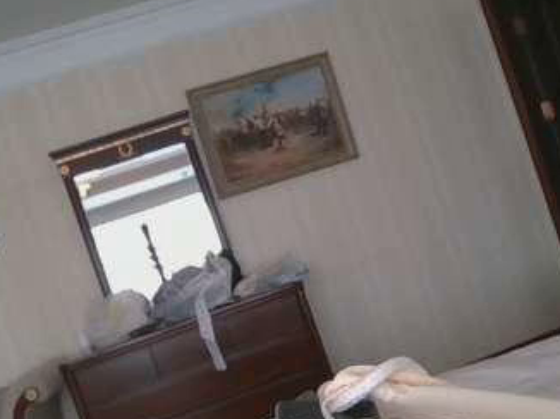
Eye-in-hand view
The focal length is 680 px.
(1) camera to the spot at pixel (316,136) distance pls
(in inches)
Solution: 148.8 in
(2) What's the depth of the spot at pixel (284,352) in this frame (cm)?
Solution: 315.9 cm
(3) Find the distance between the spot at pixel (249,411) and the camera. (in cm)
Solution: 310.3 cm
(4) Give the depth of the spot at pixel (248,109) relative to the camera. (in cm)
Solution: 373.9 cm
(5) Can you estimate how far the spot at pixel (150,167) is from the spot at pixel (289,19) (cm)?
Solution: 113.5 cm
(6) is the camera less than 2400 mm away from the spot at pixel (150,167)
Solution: No
